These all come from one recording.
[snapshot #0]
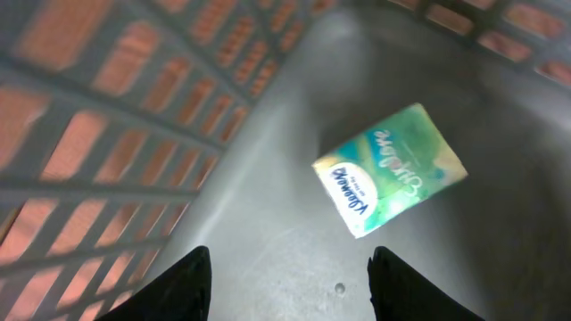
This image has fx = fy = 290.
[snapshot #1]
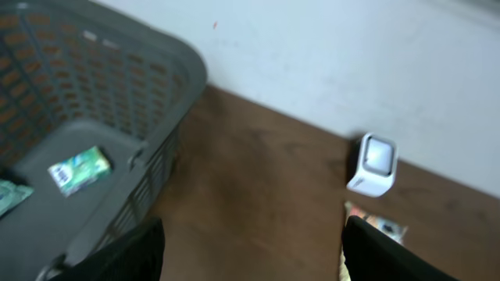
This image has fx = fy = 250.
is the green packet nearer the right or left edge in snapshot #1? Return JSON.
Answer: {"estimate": "left"}
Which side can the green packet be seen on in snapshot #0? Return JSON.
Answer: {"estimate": "right"}
